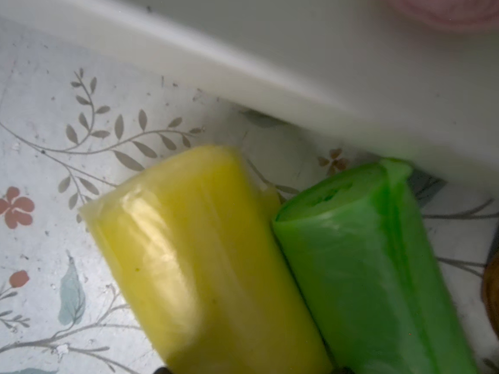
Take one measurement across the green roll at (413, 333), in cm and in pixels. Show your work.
Real size ~ 3.8 cm
Opposite edges: (335, 361), (458, 318)
Size in the image = sqrt((458 - 335)**2 + (361 - 318)**2) = 130 px
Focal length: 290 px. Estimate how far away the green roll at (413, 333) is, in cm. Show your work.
Distance = focal length * real size / size in the image = 290 * 3.8 / 130 = 8.5 cm
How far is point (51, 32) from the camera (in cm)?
10.9
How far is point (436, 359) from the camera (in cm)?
8.3
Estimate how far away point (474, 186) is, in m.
0.113
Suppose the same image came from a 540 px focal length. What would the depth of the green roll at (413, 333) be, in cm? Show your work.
Distance = focal length * real size / size in the image = 540 * 3.8 / 130 = 15.8 cm
